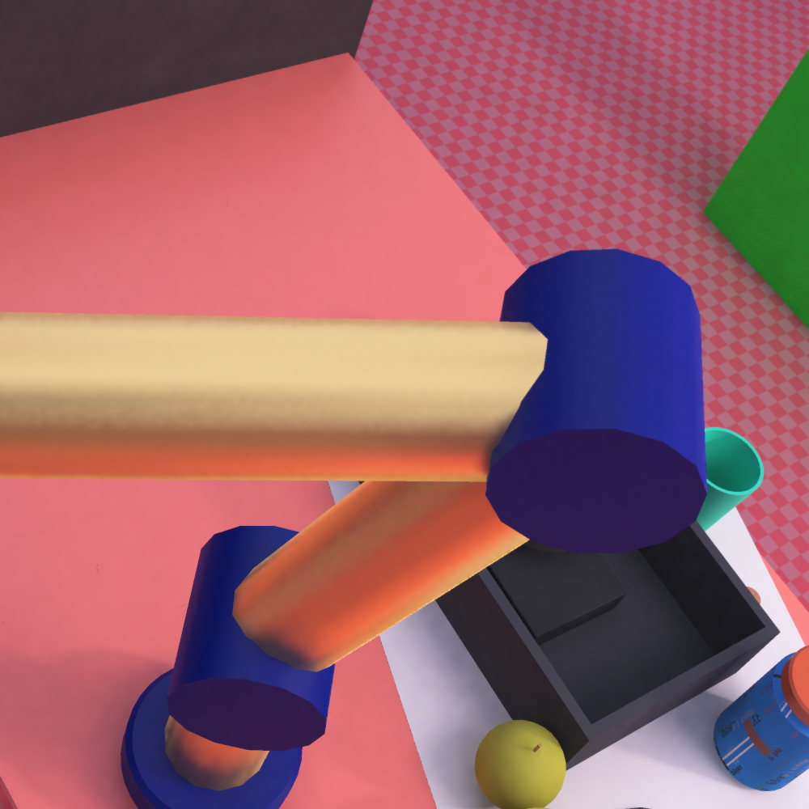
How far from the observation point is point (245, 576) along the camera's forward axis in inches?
31.10

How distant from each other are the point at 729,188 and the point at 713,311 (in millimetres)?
246

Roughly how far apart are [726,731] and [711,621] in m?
0.095

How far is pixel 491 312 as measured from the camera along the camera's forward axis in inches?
50.61

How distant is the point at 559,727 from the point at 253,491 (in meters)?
0.302

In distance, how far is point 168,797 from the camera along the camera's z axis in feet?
2.960

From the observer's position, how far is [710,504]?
1127mm

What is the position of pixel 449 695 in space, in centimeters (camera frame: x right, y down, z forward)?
(3.4, 21.9, 104.2)

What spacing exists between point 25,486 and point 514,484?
1.878ft

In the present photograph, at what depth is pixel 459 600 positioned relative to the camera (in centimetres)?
105.5

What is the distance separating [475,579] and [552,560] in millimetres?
99

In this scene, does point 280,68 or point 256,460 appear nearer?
point 256,460

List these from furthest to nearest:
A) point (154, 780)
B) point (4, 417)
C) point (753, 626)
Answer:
1. point (753, 626)
2. point (154, 780)
3. point (4, 417)

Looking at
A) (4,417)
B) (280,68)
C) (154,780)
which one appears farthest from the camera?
(280,68)

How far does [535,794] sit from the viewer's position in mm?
961

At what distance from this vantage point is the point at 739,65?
2889 millimetres

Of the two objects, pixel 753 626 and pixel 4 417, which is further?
pixel 753 626

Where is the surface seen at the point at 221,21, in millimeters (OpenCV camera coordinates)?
(-171, -358, 1292)

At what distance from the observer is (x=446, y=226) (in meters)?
1.336

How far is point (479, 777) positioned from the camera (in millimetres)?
979

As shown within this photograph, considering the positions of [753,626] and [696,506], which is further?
[753,626]

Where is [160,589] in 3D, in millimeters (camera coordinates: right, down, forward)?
(-181, 137, 1026)

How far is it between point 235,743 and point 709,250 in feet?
6.197
